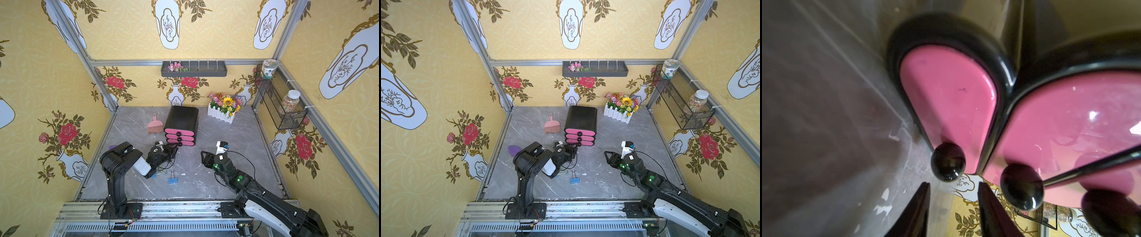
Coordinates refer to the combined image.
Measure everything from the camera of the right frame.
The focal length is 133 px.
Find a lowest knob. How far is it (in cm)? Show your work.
Position in the image: (947, 161)
Edges: (930, 161), (965, 161)
Span in pixels = 965 - 930 = 35 px
Actual span ≈ 2.9 cm
Depth = focal length * actual span / span in pixels = 133 * 2.9 / 35 = 11.0 cm
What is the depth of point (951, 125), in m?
0.09
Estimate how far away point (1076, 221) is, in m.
0.58
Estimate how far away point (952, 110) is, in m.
0.07
